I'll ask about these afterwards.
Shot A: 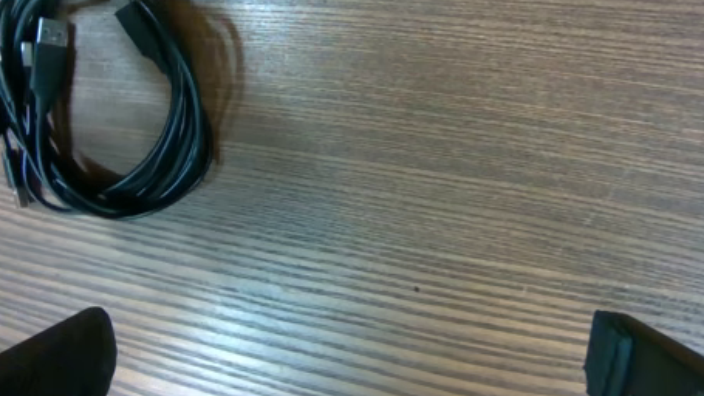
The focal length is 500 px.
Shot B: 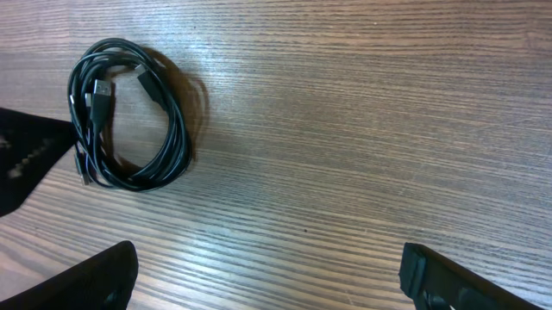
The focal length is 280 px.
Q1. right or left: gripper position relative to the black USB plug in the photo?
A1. right

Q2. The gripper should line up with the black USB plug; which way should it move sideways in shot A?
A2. left

